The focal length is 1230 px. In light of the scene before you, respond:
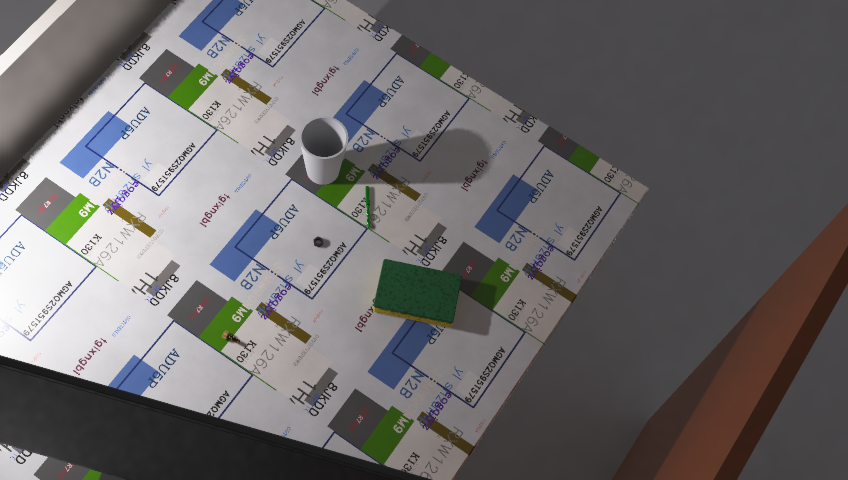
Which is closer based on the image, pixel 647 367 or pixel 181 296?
pixel 181 296

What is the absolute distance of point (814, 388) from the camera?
260.7 centimetres

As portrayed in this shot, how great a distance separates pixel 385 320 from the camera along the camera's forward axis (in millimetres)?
1714

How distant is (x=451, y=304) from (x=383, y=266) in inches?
4.30

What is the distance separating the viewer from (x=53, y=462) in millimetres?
1593

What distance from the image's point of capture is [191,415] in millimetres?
1106

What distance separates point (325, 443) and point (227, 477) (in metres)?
0.361

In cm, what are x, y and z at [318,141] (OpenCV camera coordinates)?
(-15.2, -14.2, 177.1)

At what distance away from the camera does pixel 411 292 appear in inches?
67.23

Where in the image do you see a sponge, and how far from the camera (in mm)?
(417, 293), 1708 mm

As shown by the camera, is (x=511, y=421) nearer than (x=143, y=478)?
No

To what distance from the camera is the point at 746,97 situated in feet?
9.493

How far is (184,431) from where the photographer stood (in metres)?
1.152

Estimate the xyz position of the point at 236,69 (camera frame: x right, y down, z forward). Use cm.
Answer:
(-28.3, -25.8, 185.8)

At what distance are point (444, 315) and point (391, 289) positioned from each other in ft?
0.269

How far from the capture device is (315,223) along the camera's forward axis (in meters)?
1.765

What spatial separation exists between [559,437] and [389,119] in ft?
3.105
